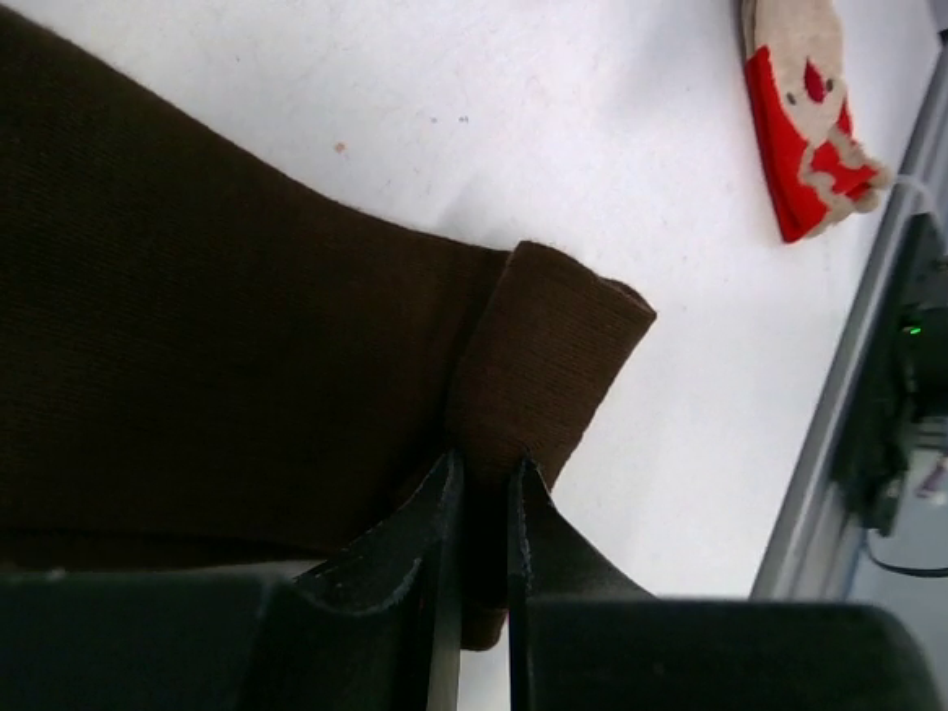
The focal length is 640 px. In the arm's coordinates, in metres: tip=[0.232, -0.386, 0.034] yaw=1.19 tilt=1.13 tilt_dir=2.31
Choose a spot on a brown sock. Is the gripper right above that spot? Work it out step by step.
Brown sock: at (236, 353)
Spot straight below the gripper: (438, 466)
Error right in the image: about -0.053 m
Error up in the image: about 0.024 m
Image right, in the arm's axes = (cos(yaw), sin(yaw)) = (cos(1.19), sin(1.19)) = (0.372, 0.928)
Image up, in the arm's axes = (-sin(yaw), cos(yaw)) = (-0.928, 0.372)
Move = error right * image right + error up * image up = -0.053 * (0.372, 0.928) + 0.024 * (-0.928, 0.372) = (-0.042, -0.040) m
Target = tip + move = (0.232, -0.386) + (-0.042, -0.040) = (0.190, -0.426) m
Distance to move = sqrt((-0.042)^2 + (-0.040)^2) = 0.058 m
Lined up (within 0.02 m)? 0.058 >= 0.02, so no
